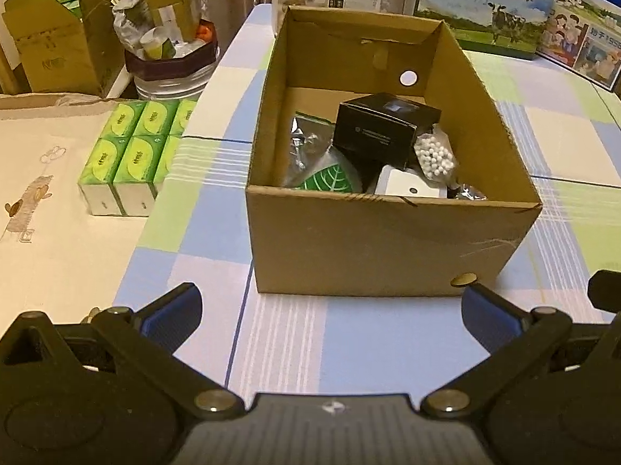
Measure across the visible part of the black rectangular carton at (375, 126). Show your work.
Real size ≈ 8.1 cm
Edges: (336, 117), (417, 137)
Size in pixels = √((417 - 336)² + (137 - 117)²) = 83 px
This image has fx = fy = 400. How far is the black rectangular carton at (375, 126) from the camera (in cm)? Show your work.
Depth = focal length · real size / size in pixels = 400 · 8.1 / 83 = 39.0 cm
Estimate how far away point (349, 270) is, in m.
0.31
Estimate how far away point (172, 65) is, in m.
1.05
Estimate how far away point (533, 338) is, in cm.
7.7
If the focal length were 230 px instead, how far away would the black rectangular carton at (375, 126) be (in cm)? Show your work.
Depth = focal length · real size / size in pixels = 230 · 8.1 / 83 = 22.4 cm
